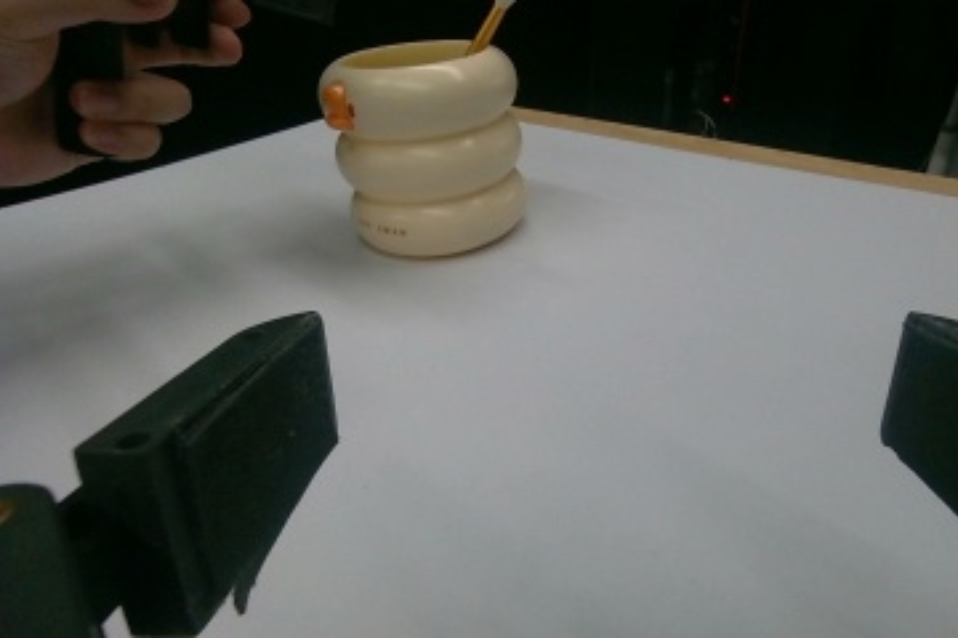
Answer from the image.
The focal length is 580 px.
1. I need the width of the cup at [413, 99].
roughly 9.5 cm
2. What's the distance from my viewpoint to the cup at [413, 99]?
roughly 26.6 cm
